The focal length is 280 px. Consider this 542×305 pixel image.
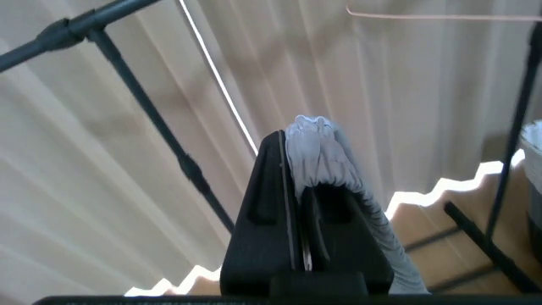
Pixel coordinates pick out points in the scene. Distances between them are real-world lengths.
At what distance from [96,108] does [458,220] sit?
4.247 feet

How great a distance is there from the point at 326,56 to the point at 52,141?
0.809 meters

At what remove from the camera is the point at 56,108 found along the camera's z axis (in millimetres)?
725

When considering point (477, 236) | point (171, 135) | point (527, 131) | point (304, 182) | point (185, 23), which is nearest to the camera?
point (304, 182)

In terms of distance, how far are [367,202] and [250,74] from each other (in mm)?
698

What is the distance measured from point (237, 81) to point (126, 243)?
0.785 meters

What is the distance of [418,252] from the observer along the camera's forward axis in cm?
105.6

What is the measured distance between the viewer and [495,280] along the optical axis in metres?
0.911

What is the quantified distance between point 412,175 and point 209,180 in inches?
31.32

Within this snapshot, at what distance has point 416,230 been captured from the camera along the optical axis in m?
1.122

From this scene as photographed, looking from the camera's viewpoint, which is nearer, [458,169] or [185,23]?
[185,23]

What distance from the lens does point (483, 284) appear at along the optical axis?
0.915 metres

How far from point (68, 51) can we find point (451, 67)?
1.040 meters

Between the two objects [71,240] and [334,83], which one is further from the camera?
[71,240]

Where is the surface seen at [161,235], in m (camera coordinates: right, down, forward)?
(-0.415, 0.344, 1.112)

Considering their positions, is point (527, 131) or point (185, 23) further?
point (527, 131)

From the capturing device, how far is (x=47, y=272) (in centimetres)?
114.0

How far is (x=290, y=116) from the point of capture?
0.865m

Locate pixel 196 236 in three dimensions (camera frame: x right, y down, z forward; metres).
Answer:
(-0.278, 0.351, 1.113)

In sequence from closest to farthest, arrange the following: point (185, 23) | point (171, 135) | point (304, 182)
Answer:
1. point (304, 182)
2. point (171, 135)
3. point (185, 23)

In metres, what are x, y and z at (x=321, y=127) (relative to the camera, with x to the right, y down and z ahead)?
(0.024, -0.009, 0.122)

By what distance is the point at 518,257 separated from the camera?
0.935 m

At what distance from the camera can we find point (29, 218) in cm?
94.0
